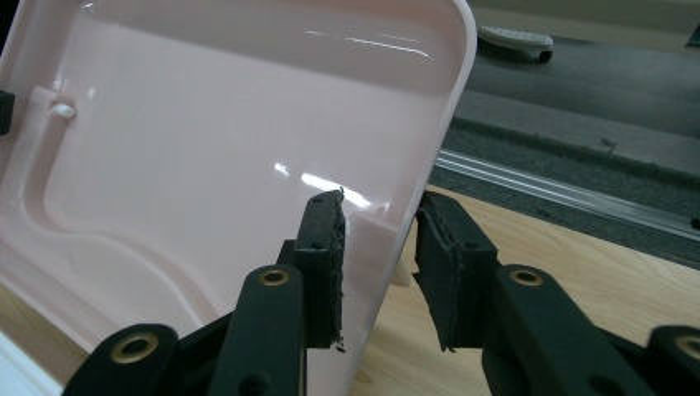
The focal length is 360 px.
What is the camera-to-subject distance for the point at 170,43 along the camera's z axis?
0.192 metres

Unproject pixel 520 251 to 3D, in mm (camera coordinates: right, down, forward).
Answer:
(141, 45, 295)

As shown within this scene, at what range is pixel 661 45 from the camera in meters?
1.020

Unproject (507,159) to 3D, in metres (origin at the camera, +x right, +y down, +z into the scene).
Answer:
(0.534, -0.130, 1.208)

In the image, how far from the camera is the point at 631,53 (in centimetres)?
159.3

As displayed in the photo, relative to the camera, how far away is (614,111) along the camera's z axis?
4.383 feet

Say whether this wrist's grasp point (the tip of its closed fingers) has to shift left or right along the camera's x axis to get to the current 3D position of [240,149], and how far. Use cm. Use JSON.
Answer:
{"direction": "left", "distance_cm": 6.1}

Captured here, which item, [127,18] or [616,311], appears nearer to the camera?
[127,18]

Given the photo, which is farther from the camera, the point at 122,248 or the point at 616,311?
the point at 616,311

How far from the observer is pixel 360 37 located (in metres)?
0.156

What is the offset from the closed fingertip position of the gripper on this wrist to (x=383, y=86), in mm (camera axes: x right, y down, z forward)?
(5, -52, 35)

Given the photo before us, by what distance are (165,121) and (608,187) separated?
4.176 ft

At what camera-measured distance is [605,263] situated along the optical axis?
28.3 cm

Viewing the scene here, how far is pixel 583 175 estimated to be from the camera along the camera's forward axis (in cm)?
113.1

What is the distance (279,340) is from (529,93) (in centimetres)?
164.3

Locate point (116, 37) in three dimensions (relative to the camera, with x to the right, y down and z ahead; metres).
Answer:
(-0.129, -0.089, 0.197)

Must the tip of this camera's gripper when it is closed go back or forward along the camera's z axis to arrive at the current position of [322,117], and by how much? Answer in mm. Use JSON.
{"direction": "forward", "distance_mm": 48}

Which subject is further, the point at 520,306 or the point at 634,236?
the point at 634,236

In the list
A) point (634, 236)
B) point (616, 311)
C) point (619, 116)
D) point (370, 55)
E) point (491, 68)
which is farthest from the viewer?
point (491, 68)

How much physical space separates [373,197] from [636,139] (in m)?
1.475

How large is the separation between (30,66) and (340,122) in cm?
16.5

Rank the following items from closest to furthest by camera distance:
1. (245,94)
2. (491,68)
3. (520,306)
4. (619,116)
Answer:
(520,306)
(245,94)
(619,116)
(491,68)

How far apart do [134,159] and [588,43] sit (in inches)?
81.16

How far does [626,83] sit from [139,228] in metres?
1.831

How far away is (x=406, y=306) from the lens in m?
0.270

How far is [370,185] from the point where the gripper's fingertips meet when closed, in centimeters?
2.9

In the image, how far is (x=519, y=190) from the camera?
1.115 metres
